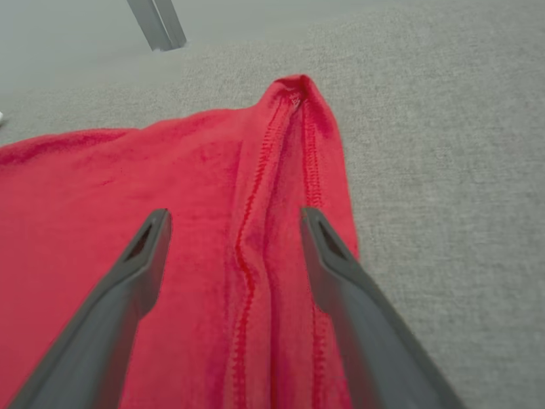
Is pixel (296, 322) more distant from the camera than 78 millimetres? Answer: Yes
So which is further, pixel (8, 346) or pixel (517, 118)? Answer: Pixel (517, 118)
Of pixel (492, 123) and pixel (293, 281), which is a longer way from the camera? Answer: Pixel (492, 123)
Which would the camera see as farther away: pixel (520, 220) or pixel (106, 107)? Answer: Pixel (106, 107)
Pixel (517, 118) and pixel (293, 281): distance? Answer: Roughly 129 millimetres
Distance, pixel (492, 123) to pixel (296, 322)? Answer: Roughly 129 millimetres
